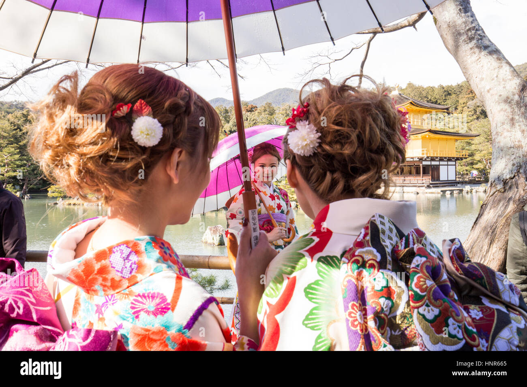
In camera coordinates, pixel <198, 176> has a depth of 97.2cm.
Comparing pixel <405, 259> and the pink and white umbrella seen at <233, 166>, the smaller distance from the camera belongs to pixel <405, 259>.
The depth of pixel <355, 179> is 104.6cm.
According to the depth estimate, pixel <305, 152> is 105.6cm from the camera.
